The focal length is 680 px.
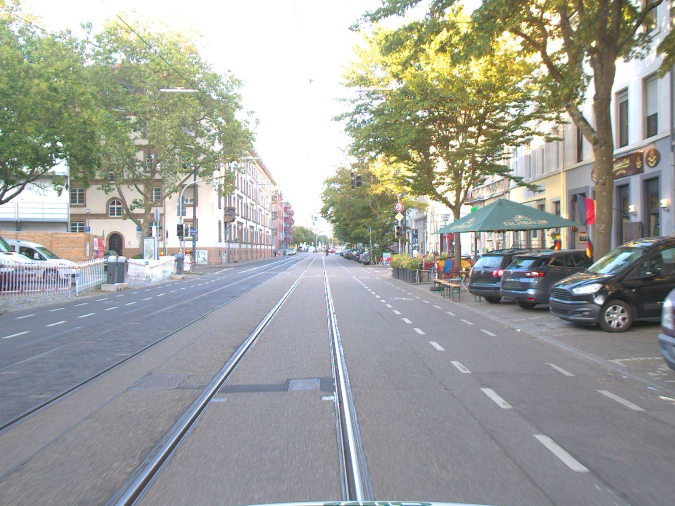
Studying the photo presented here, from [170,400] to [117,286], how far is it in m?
22.2

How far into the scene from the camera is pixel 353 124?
3210cm

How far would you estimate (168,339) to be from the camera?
39.5 feet

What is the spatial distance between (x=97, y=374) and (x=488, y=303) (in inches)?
524

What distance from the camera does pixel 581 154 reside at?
1128 inches

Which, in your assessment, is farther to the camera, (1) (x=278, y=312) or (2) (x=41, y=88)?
(2) (x=41, y=88)

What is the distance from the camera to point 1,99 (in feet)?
80.2

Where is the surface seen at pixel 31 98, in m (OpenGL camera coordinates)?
(-11.16, 5.40, -24.88)

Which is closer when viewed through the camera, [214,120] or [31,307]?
[31,307]

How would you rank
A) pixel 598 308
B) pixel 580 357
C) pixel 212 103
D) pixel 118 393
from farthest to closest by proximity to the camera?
pixel 212 103 > pixel 598 308 > pixel 580 357 > pixel 118 393

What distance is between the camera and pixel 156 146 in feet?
200

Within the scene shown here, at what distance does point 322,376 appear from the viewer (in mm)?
8398

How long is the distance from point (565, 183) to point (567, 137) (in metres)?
1.90

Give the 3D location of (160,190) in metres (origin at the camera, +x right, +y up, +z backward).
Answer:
(-17.17, 5.74, -66.14)

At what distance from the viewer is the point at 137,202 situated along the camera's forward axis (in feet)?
217

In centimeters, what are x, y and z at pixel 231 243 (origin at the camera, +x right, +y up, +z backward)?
(-1216, 108, -7809)

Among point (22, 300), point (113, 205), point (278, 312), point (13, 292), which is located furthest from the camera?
point (113, 205)

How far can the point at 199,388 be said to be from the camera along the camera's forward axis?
7.73 metres

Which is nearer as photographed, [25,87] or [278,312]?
[278,312]

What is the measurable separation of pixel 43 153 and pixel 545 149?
72.9 ft

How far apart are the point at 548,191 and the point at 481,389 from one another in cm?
2643

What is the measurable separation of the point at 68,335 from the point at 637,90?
19.6 meters

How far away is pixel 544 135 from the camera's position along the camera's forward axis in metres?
27.4
